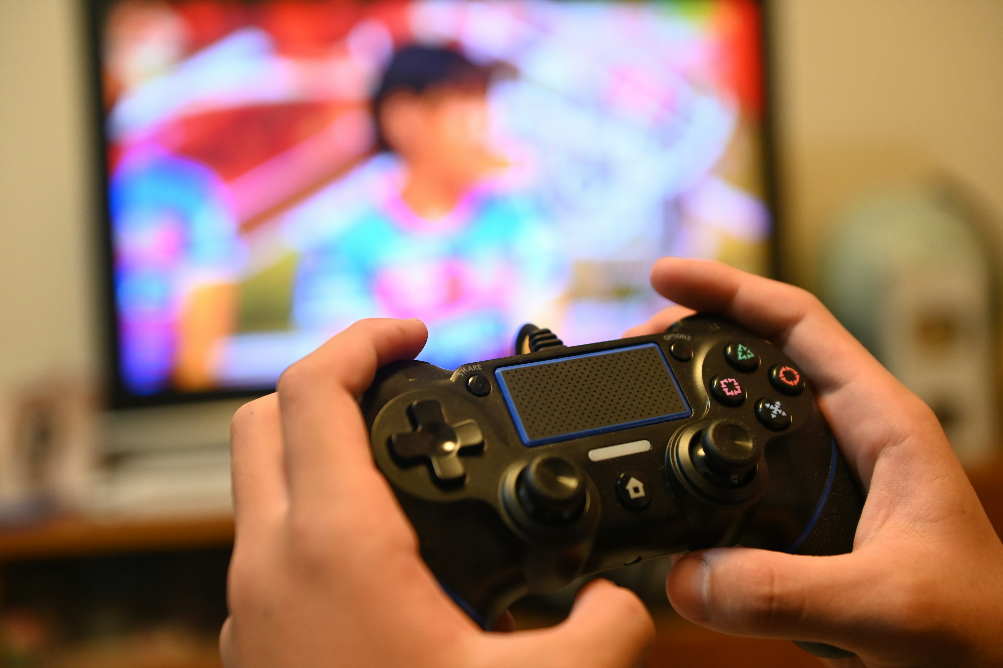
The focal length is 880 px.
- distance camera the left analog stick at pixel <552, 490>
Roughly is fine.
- 27cm
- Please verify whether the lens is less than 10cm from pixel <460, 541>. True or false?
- false
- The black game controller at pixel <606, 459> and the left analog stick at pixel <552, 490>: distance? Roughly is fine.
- 4cm
